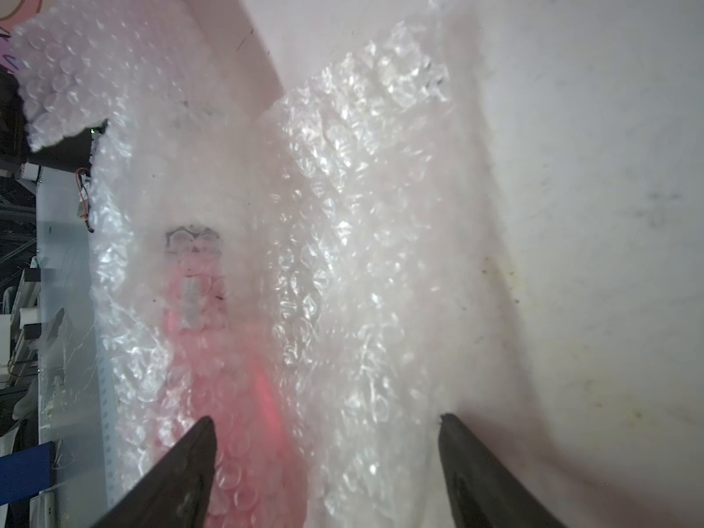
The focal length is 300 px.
distance from camera to the surface at (163,47) (meters) = 0.15
est. distance the surface at (595,269) to the white label at (195,299) (meters) = 0.14
Euclidean distance the surface at (113,130) to the surface at (181,391) (meters) = 0.11
farthest of the surface at (595,269) and the white label at (195,299) = white label at (195,299)
measured depth of the surface at (60,367) (meters) = 0.45
camera depth of the surface at (624,383) (meters) = 0.08
the surface at (181,391) z distance from camera (meters) = 0.12
the surface at (161,53) depth (meters) = 0.14
